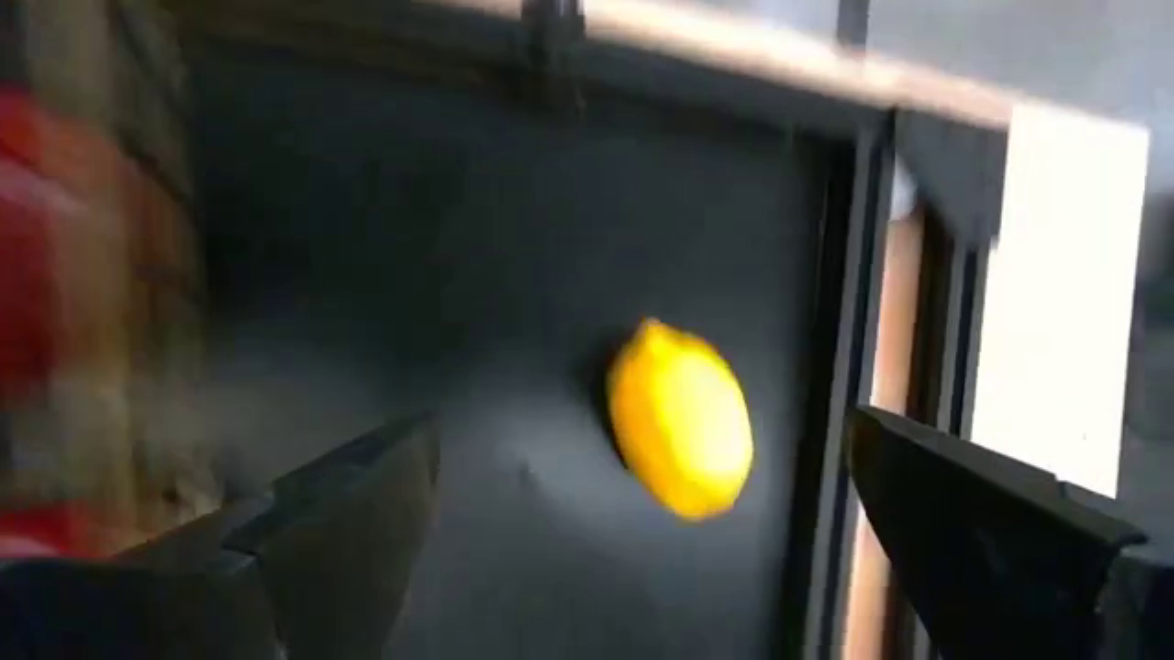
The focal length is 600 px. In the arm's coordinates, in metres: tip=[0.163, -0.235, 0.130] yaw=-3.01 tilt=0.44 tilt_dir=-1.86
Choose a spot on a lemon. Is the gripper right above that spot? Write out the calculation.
Lemon: pixel (683, 420)
Where the gripper would land: (561, 388)
Gap right in the image ≈ 0.038 m
Gap up in the image ≈ -0.009 m
Image right, in the arm's axes = (cos(yaw), sin(yaw)) = (cos(-3.01), sin(-3.01)) = (-0.991, -0.131)
Image up, in the arm's axes = (-sin(yaw), cos(yaw)) = (0.131, -0.991)
Move = gap right × image right + gap up × image up = 0.038 × (-0.991, -0.131) + (-0.009) × (0.131, -0.991) = (-0.039, 0.004) m
Target = tip + move = (0.163, -0.235) + (-0.039, 0.004) = (0.124, -0.231) m
Distance to move = √((-0.039)² + 0.004²) = 0.039 m
Lined up (within 0.02 m)? 0.039 ≥ 0.02, so no
